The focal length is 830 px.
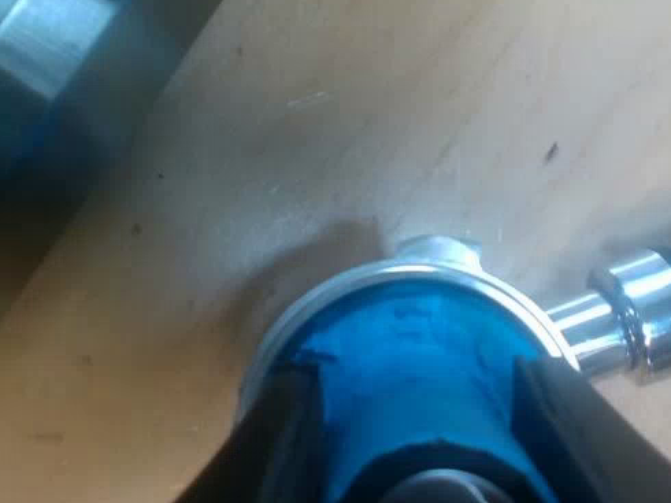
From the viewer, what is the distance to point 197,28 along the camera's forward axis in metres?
0.149

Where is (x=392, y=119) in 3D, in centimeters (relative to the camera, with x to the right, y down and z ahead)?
(1.1, -2.5, 15.7)

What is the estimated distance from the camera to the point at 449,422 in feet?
0.279

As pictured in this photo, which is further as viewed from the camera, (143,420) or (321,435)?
(143,420)

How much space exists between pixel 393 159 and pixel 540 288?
0.040 m

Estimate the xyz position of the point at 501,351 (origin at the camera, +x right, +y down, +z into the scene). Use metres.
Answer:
(0.023, 0.014, 0.114)

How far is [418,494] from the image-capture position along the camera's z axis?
0.077 m

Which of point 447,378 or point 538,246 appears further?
point 538,246

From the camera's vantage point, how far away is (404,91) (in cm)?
15.7

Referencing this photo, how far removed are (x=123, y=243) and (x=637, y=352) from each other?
0.094 m

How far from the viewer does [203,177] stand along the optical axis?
15.3 centimetres

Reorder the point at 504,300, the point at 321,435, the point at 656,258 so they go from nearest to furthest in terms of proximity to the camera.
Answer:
the point at 321,435, the point at 504,300, the point at 656,258

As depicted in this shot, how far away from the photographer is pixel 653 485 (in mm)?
82

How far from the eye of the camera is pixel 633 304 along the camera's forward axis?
0.476 ft

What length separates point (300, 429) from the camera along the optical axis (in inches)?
3.75

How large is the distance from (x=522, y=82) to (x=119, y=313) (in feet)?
0.287

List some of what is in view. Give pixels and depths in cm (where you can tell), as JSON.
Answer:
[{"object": "machine", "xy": [30, 32]}, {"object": "wooden table", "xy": [482, 74], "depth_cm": 15.9}, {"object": "blue tamper", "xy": [407, 395], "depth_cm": 9.5}]
